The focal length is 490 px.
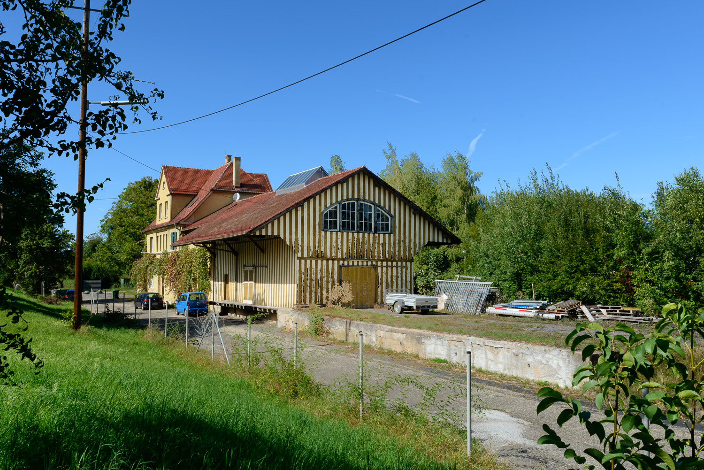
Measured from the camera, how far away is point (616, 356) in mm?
2164

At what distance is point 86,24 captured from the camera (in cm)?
1623

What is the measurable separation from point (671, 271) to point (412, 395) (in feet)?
64.2

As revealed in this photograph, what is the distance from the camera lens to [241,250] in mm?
30156

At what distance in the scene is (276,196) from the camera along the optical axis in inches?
1259

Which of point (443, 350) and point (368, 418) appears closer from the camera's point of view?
point (368, 418)

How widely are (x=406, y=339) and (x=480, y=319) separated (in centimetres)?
626

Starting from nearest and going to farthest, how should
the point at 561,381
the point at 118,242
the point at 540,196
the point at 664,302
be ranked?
the point at 561,381 → the point at 664,302 → the point at 540,196 → the point at 118,242

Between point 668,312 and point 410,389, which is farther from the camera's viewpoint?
point 410,389

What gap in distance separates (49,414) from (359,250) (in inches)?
825

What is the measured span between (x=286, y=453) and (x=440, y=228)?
23910 millimetres

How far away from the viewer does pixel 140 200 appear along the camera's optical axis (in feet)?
197

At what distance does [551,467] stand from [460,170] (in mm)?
45833

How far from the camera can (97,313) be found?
88.7ft

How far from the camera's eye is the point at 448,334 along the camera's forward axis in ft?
45.3

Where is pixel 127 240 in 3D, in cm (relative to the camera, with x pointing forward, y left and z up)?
(5888, 2699, -62)

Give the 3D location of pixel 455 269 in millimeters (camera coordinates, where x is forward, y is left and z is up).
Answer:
(37125, -7894, -2637)

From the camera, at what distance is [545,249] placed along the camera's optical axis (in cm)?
3005

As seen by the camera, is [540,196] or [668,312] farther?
[540,196]

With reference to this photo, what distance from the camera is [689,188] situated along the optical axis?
28.3 meters

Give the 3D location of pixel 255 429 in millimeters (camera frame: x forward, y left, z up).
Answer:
(5770, 1138, -2299)

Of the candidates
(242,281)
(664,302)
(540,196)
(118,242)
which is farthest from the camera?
(118,242)

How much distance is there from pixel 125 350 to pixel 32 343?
6.75 feet
